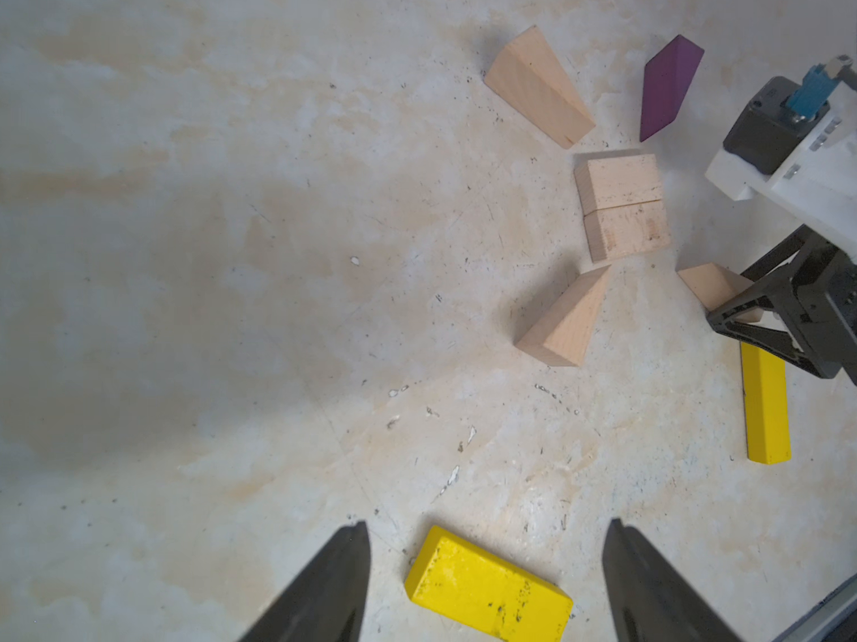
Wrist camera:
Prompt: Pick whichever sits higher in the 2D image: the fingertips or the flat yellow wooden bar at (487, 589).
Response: the fingertips

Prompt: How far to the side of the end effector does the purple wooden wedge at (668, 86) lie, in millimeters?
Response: 130 mm to the right

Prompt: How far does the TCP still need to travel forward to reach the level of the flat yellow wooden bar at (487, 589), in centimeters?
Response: 4.8 cm

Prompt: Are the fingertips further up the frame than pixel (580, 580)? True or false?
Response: true

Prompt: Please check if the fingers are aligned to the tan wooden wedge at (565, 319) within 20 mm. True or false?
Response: false

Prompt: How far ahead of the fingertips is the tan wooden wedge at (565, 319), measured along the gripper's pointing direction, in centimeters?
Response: 11.5 cm

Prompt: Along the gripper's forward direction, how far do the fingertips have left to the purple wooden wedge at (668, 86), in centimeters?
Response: 22.6 cm

